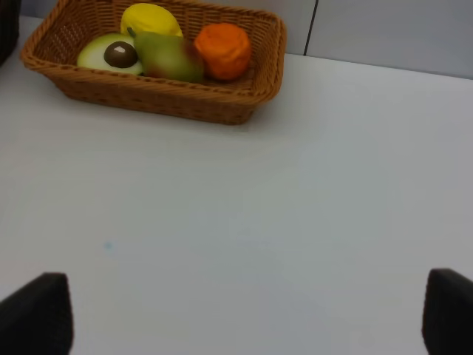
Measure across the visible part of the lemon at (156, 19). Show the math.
Actual size: about 6.7 cm
Edges: (122, 18), (176, 20)
Apparent size = sqrt((176 - 122)^2 + (20 - 18)^2) = 54 px
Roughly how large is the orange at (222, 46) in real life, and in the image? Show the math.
Actual size: about 7.2 cm
Edges: (214, 24), (236, 78)
Apparent size = sqrt((236 - 214)^2 + (78 - 24)^2) = 58 px
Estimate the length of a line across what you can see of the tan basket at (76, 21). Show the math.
Actual size: about 29.6 cm
Edges: (30, 36), (282, 73)
Apparent size = sqrt((282 - 30)^2 + (73 - 36)^2) = 255 px
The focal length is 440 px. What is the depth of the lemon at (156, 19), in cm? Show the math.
Depth = focal length * actual size / apparent size = 440 * 6.7 / 54 = 54.6 cm
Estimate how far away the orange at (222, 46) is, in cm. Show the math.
Depth = focal length * actual size / apparent size = 440 * 7.2 / 58 = 54.6 cm
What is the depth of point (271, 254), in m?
0.432
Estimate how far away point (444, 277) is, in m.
0.110
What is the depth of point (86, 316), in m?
0.376
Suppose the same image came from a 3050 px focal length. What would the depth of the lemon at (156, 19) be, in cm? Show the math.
Depth = focal length * actual size / apparent size = 3050 * 6.7 / 54 = 378.4 cm
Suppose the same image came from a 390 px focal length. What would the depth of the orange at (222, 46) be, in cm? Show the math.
Depth = focal length * actual size / apparent size = 390 * 7.2 / 58 = 48.4 cm
